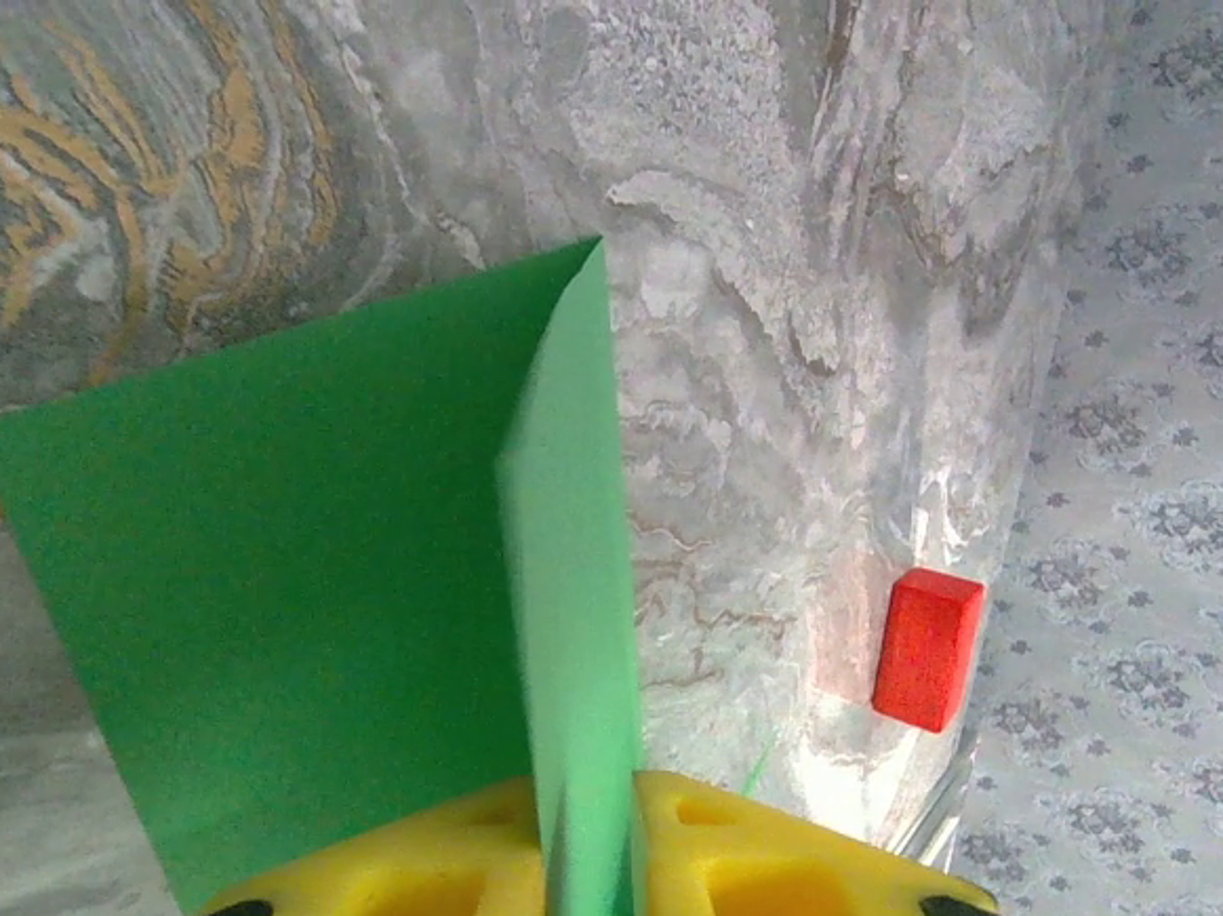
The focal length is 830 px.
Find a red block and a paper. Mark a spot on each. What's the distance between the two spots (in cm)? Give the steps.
Red block: pixel (933, 609), depth ~ 33.5 cm
Paper: pixel (259, 531), depth ~ 9.8 cm
Difference across the image ~ 18.6 cm
Depth difference = 33.5 - 9.8 = 23.7 cm
Total distance = sqrt(difference across the image**2 + depth difference**2) = sqrt(18.6**2 + 23.7**2) = 30.1 cm
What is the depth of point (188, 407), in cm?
8.9
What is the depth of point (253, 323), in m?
0.096
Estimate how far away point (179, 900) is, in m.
0.106
